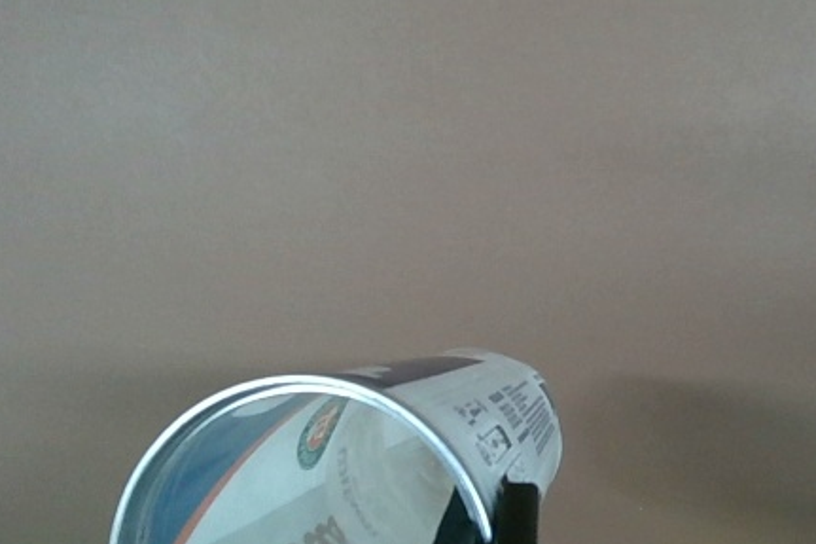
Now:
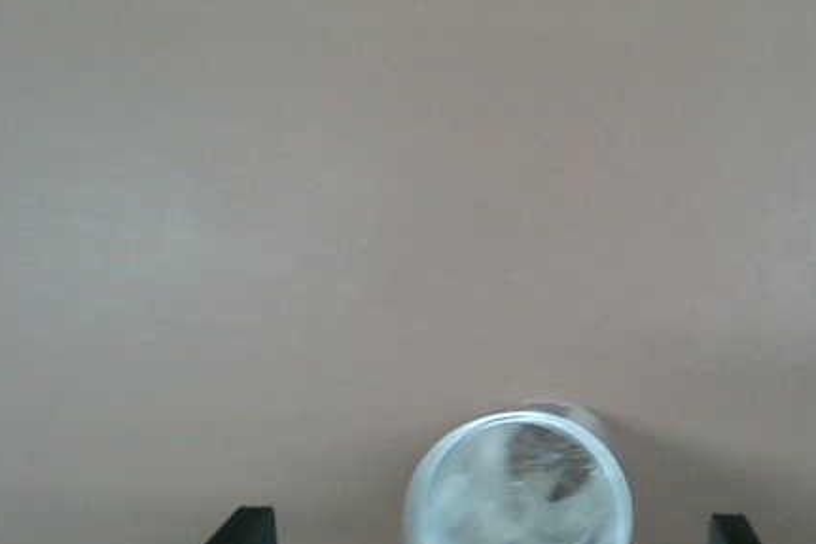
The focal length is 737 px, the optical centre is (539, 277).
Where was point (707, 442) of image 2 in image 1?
[735, 234]
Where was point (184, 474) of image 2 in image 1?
[229, 274]
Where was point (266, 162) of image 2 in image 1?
out of view
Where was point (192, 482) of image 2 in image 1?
[237, 281]
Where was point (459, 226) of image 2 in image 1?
[487, 21]
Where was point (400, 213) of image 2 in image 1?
[426, 8]
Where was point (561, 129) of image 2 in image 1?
out of view
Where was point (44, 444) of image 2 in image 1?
[91, 249]
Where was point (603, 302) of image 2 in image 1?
[634, 97]
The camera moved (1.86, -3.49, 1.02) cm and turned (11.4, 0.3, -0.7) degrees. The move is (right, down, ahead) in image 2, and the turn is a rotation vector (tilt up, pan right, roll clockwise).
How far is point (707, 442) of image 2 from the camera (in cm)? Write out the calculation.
Same point in image 1: (735, 234)
Lens distortion: small
With the camera's turn undone = (735, 234) rotated by (-11.4, -0.3, 0.7) degrees = (732, 384)
Disparity in y = 384 - 442 = -58 px
Pixels from centre = 384 - 277 = 107 px
Depth = (focal length × move down - pixels from centre × move ahead) / disparity = (737 × (-3.49) - 107 × 1.02) / (-58) = (-2572.13 - 109.14) / (-58) = -2681.27 / (-58) = 46.2 cm
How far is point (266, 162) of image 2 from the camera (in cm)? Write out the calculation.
Same point in image 1: out of view, so can't triangulate
Depth by eye ≈ 49.9 cm
